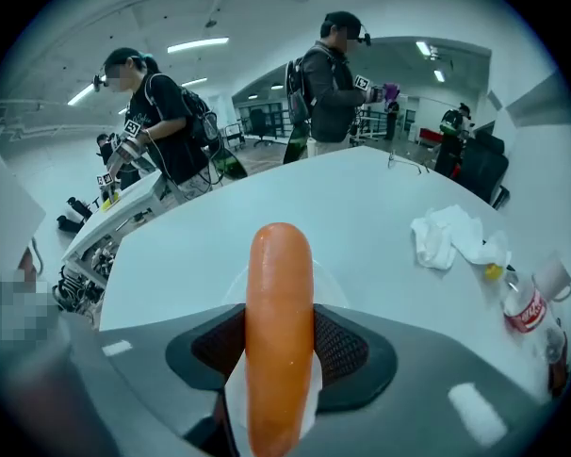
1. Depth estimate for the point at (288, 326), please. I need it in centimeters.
Approximately 8cm.
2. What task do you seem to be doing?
I seem to be picking up a sausage from a plate or placing it there.
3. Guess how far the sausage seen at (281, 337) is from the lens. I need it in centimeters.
Approximately 8cm.
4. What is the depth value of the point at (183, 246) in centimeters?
Approximately 23cm.
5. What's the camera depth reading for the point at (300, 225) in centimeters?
Approximately 23cm.
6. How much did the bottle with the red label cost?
Can't tell from the photo.
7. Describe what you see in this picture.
A gripper holds an orange-red sausage over a white table with crumpled white tissue and a red-labelled bottle on it, while people wearing head-mounted gear and backpacks stand in the room beyond.
